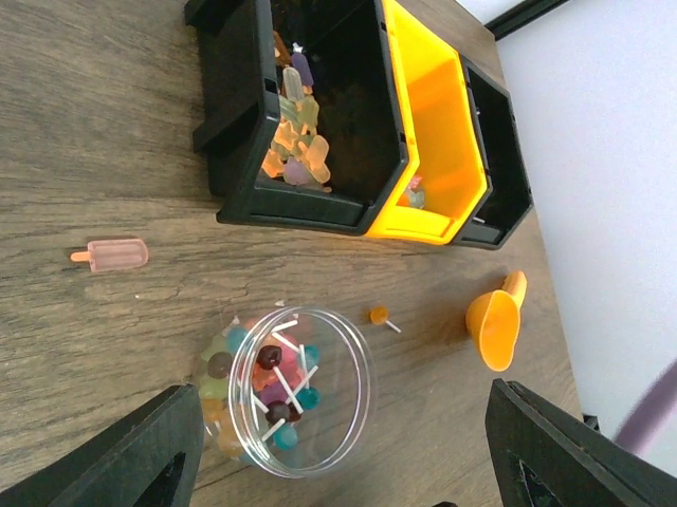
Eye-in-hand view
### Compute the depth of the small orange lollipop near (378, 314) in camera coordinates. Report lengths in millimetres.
~339 mm

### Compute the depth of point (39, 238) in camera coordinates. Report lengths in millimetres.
~189 mm

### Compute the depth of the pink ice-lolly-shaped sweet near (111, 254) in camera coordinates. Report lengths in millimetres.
~207 mm

